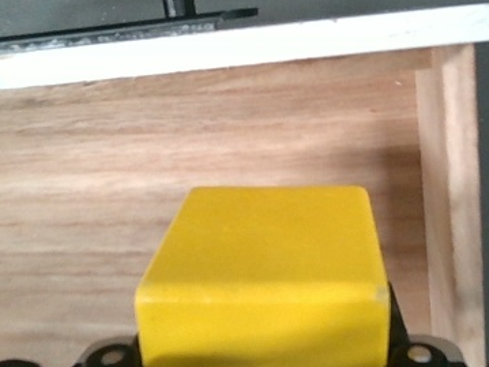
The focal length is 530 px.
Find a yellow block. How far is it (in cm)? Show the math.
Pixel: (264, 302)
Edge pixels: (138, 321), (387, 321)
Apparent size = 387 - 138 = 249 px
True size ≈ 4.7 cm
Depth = focal length * true size / apparent size = 530 * 4.7 / 249 = 10.0 cm
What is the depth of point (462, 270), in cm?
15.6
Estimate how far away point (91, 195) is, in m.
0.204
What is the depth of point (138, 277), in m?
0.212
